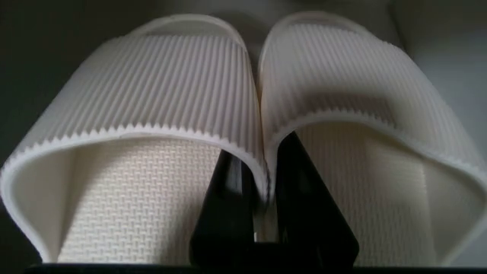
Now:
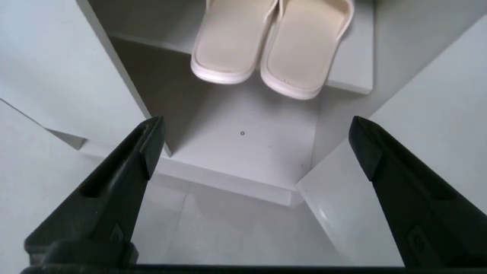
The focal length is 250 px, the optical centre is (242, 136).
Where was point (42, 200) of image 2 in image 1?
out of view
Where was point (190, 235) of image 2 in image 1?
out of view
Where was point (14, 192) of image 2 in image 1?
out of view
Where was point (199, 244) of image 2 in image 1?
out of view
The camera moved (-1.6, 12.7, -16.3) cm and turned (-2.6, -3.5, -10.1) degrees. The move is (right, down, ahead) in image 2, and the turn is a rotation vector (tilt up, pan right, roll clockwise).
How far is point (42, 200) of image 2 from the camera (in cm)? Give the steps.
Match in image 1: out of view, so can't triangulate
Estimated depth ≈ 53.0 cm
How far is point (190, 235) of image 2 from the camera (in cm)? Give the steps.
Match in image 1: out of view, so can't triangulate
Estimated depth ≈ 50.2 cm
